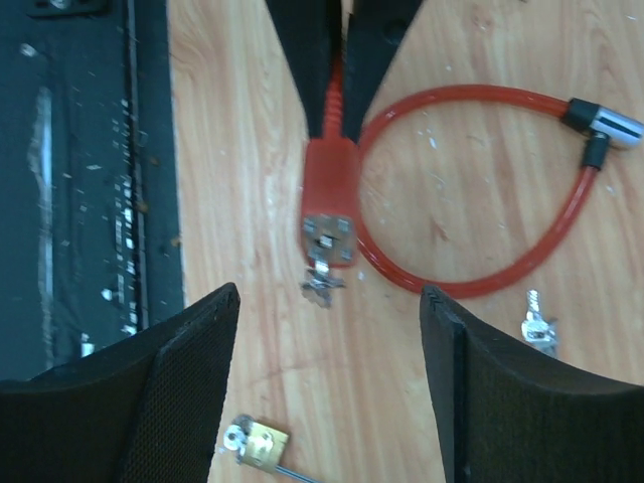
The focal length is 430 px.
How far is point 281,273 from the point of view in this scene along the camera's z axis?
34.2 cm

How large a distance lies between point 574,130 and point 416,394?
0.255 meters

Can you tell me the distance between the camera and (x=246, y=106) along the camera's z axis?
0.368 metres

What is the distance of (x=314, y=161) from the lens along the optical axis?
5.23 inches

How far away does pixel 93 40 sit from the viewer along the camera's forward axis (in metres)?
0.383

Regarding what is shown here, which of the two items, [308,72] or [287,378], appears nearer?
[308,72]

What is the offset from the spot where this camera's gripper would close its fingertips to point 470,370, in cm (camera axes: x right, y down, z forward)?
(2.7, 0.8, -6.3)

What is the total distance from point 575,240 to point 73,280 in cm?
39.8

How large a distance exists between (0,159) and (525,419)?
0.431 m

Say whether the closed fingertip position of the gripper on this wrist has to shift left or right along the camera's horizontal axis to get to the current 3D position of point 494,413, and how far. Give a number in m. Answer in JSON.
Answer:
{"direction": "right", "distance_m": 0.026}

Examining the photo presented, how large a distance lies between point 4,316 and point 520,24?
488mm

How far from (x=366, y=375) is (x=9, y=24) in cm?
42.3

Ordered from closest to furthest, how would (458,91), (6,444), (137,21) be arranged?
(6,444), (458,91), (137,21)

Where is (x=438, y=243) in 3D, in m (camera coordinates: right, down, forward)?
(0.093, 0.001, 0.340)

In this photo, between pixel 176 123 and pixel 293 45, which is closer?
pixel 293 45

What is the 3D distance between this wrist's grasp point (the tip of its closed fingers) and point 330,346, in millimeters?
191

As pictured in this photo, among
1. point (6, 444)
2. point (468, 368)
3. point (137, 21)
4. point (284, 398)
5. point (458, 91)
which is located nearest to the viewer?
point (6, 444)

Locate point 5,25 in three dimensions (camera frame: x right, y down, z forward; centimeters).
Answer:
(-27.2, -18.6, 38.6)

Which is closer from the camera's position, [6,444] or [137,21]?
[6,444]

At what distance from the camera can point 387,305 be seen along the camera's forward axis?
334 mm

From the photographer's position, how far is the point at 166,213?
36.2 centimetres

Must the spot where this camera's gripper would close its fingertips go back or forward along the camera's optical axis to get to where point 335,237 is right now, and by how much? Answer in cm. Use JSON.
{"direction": "back", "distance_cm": 1.9}

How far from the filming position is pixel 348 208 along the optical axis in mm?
125

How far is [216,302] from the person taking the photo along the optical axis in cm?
12.8

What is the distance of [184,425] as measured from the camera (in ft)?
0.325

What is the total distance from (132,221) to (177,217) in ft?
0.116

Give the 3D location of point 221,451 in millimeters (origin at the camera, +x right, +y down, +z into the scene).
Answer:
(-73, 154, 321)
